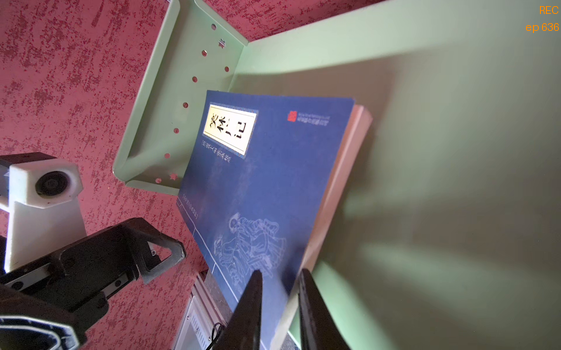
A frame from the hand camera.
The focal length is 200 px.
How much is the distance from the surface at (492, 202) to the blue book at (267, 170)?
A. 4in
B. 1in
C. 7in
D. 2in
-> A. 4in
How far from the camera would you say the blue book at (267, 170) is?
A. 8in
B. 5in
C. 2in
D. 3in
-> B. 5in
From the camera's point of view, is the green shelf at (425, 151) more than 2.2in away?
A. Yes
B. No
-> A. Yes
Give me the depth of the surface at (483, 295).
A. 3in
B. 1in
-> A. 3in
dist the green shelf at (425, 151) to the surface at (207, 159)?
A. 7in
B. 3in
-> A. 7in
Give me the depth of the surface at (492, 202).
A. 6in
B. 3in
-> B. 3in
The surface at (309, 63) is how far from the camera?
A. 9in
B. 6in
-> B. 6in
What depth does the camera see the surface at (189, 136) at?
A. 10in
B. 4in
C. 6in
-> A. 10in
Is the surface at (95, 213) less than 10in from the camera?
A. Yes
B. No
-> B. No
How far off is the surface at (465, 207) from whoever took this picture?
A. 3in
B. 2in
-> A. 3in
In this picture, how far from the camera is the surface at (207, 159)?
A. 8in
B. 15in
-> A. 8in
